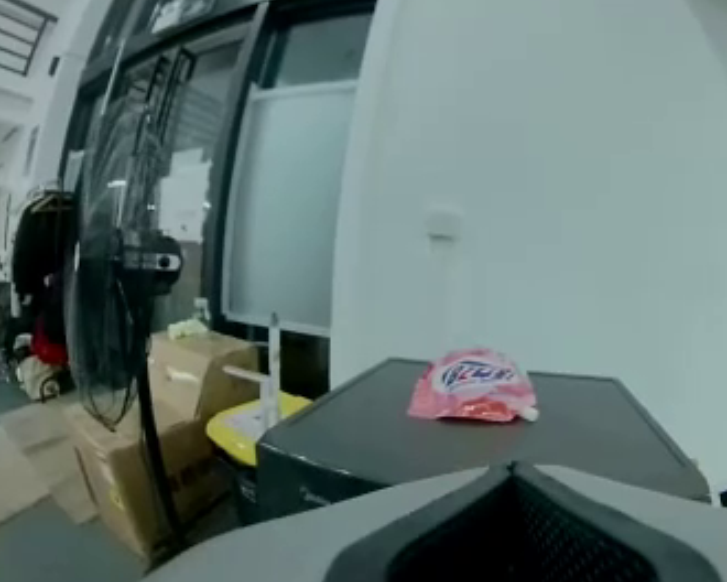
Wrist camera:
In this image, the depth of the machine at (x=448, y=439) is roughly 17.2 in.
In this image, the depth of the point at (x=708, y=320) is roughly 26.4 in.
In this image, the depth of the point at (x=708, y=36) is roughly 23.2 in.
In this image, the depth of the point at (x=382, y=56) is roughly 44.3 in.
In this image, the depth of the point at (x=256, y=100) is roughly 72.2 in.
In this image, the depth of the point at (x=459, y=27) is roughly 39.8 in.
